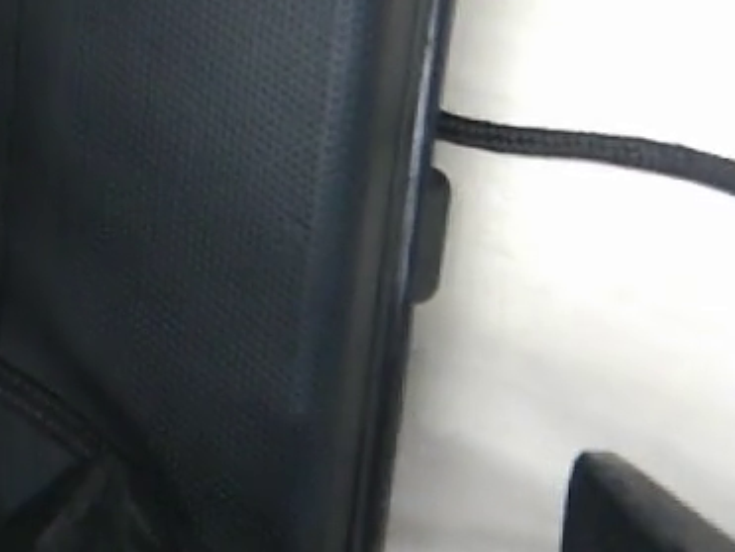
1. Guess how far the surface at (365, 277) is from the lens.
7.2 inches
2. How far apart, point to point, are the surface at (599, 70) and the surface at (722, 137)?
1.2 inches
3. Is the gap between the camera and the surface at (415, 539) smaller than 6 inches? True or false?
false
